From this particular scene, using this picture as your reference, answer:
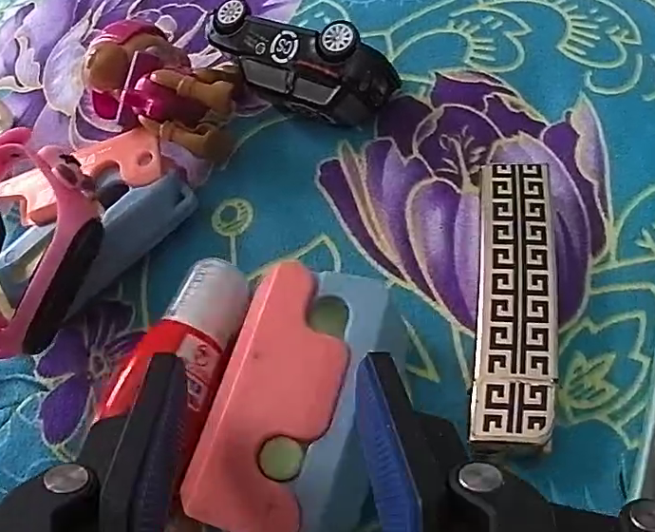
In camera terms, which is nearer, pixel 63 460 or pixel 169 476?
pixel 169 476

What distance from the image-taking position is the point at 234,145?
0.652 feet

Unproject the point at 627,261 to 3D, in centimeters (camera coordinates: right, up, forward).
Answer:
(8.5, 0.0, 14.9)

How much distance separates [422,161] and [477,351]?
7.0 centimetres

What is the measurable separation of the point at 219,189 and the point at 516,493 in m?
0.142

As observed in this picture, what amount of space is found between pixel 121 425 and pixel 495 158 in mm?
135

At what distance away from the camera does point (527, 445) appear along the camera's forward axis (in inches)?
4.81

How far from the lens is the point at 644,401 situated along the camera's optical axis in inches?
5.11

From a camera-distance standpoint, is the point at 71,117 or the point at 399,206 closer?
the point at 399,206

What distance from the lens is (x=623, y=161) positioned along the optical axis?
6.41 inches

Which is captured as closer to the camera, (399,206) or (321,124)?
(399,206)

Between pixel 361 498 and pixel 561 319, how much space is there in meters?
0.069

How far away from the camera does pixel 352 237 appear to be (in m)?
0.172

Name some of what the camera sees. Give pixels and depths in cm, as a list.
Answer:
- black-and-gold patterned bar [517,298]: 13.9 cm
- red-and-white bottle [188,327]: 14.1 cm
- coral-and-blue case [283,403]: 13.1 cm

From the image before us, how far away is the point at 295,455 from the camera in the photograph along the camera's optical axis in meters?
0.126

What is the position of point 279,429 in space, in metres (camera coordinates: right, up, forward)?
(-0.010, -0.037, 0.128)

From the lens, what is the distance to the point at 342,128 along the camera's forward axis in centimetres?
19.3

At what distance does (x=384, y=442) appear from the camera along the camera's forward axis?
0.316 ft
